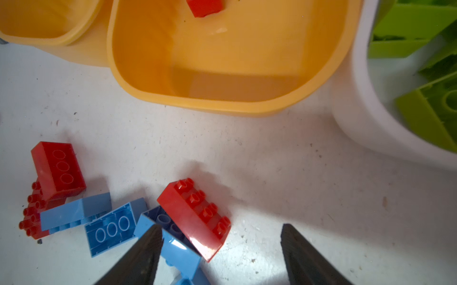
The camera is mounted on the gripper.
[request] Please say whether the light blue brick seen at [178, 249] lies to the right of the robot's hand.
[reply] no
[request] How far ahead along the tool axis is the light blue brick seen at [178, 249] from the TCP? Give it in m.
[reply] 0.018
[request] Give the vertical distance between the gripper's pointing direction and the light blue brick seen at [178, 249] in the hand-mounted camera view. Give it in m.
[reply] down by 0.044
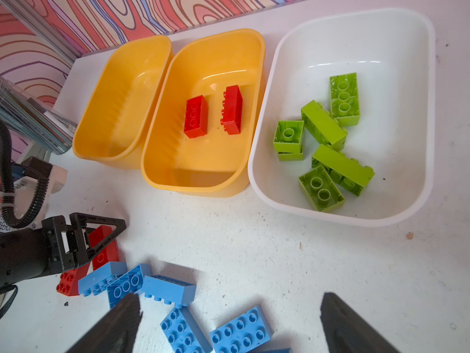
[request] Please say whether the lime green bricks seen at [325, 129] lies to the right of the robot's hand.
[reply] yes
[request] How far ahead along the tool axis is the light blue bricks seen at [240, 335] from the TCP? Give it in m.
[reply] 0.073
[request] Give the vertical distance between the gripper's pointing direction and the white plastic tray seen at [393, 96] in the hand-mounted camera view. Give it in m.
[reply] up by 0.062
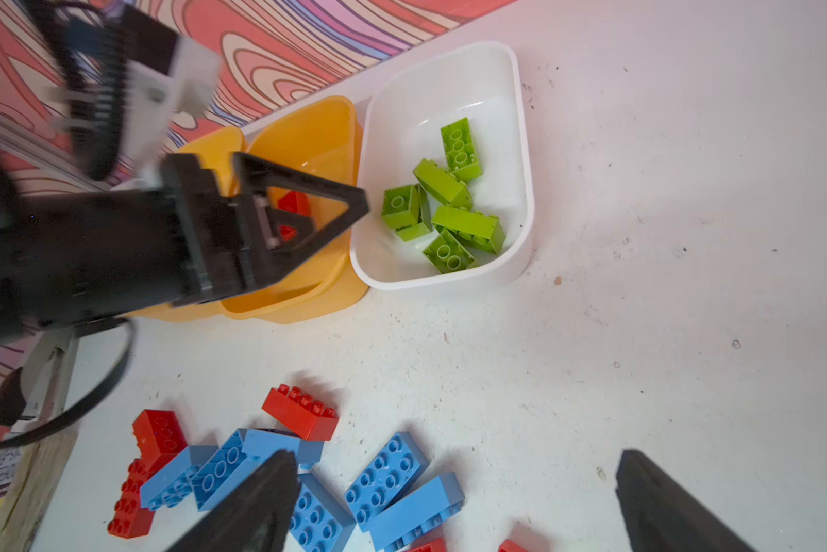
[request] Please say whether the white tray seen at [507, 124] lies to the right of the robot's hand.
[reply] yes
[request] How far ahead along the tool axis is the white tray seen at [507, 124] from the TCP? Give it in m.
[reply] 0.344
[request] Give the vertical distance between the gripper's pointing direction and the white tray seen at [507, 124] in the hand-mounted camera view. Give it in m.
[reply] up by 0.051
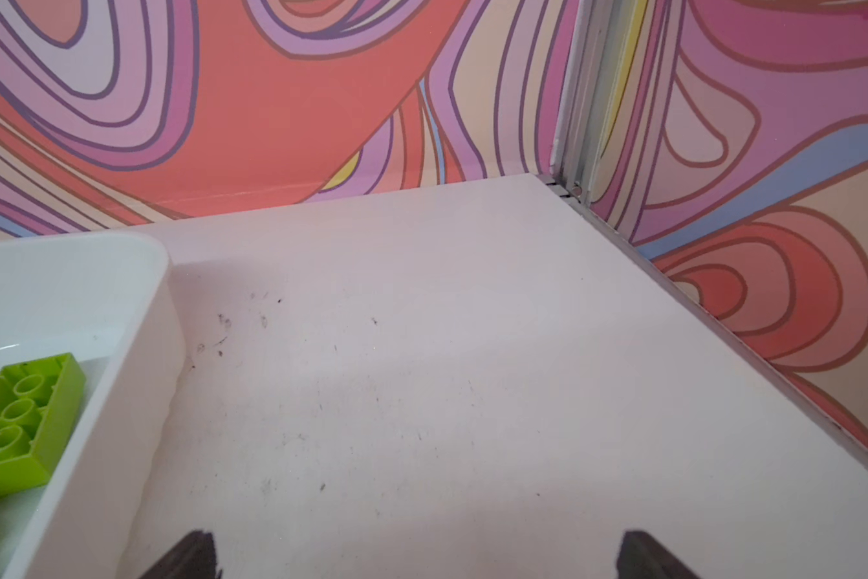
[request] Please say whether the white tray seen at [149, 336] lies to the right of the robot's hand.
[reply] no
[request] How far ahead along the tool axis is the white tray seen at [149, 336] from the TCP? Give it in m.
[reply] 0.112
